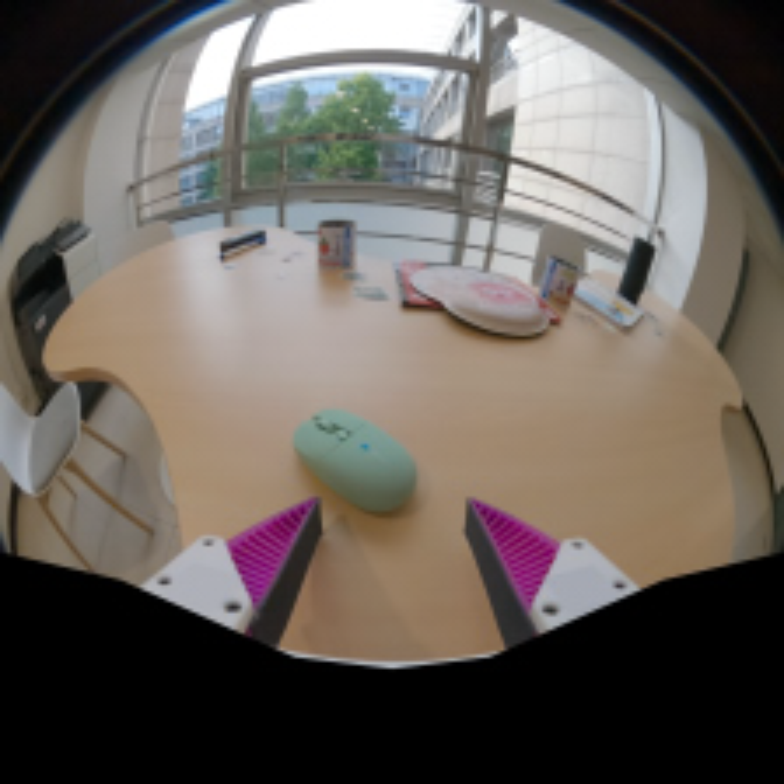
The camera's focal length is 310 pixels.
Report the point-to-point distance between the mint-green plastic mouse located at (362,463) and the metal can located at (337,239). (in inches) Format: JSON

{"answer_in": 17.0}

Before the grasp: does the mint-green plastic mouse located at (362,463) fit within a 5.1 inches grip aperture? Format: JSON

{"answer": true}

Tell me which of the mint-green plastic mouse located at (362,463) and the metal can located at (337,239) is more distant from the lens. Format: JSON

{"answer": "metal can"}

